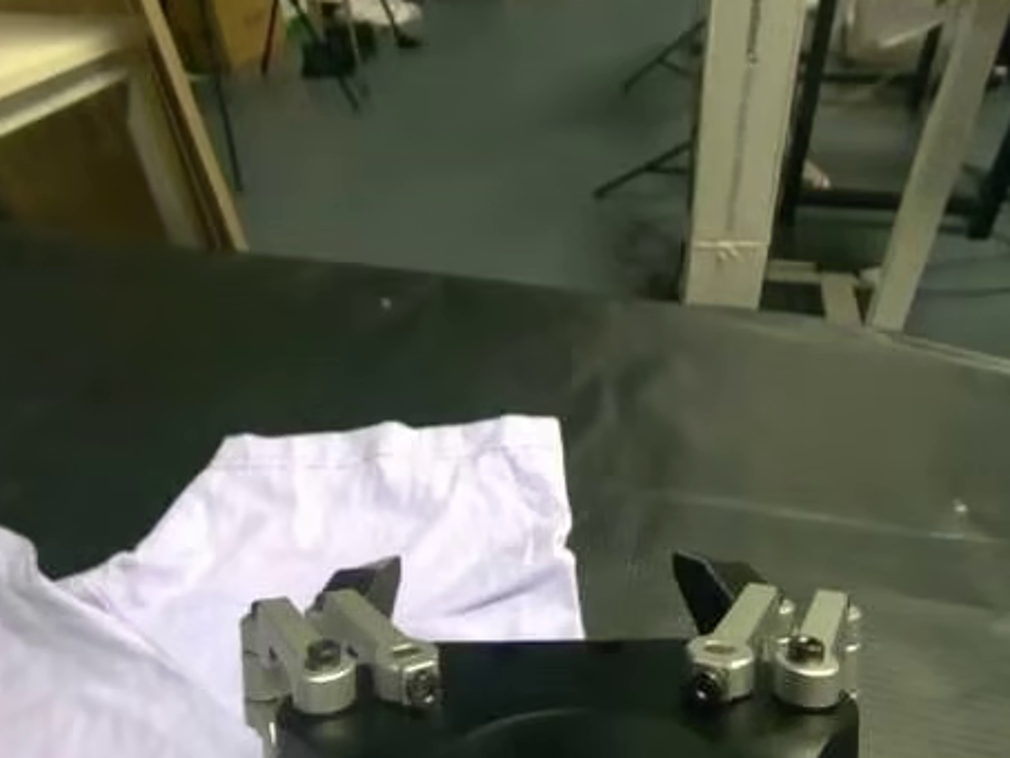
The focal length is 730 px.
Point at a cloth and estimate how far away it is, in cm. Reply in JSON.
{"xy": [310, 505], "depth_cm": 29.7}
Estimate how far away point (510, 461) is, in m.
0.309
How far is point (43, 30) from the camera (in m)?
1.026
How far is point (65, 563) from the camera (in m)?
0.284
